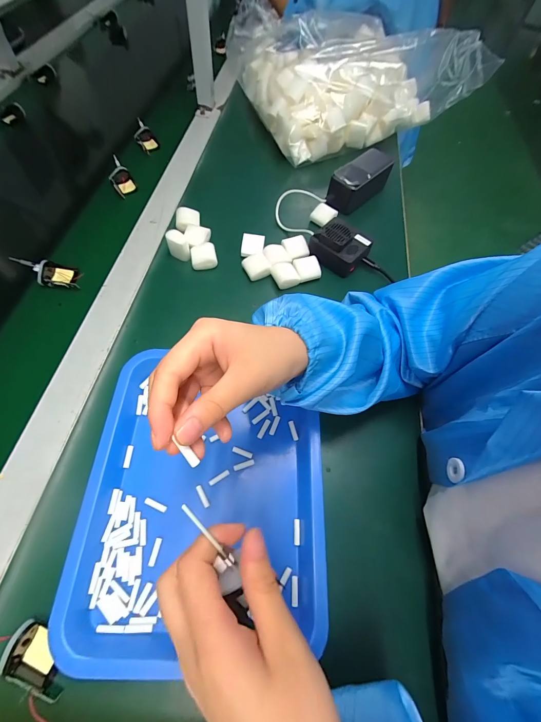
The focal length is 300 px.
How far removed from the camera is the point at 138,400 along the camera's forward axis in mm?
349

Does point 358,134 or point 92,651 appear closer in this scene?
point 92,651

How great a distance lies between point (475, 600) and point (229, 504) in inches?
8.27

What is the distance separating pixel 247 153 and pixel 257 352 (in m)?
0.57

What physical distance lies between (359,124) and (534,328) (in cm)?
57.3

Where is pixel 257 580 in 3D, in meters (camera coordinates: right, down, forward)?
(-0.007, 0.115, 0.158)

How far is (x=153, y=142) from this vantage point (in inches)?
23.96

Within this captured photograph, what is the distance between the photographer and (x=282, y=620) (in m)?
0.15

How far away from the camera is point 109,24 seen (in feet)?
3.08

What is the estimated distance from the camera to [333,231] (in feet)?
1.47

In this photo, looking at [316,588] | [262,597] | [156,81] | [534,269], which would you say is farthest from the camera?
[156,81]

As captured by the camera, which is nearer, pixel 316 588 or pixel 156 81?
pixel 316 588

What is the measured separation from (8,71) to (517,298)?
3.700 ft

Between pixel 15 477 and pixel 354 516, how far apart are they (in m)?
0.35

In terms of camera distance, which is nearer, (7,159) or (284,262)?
(284,262)

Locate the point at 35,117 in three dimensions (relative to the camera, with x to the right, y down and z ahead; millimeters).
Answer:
(-649, -673, 832)

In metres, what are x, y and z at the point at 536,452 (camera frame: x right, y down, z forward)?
(0.163, 0.056, 0.185)

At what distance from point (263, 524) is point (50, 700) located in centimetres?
20.0

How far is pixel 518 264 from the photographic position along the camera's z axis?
0.23 m

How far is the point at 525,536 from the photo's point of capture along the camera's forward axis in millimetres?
185

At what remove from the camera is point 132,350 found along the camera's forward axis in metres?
0.39

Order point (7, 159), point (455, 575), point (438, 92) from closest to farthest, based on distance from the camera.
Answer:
1. point (455, 575)
2. point (438, 92)
3. point (7, 159)

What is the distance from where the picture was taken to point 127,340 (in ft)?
1.27
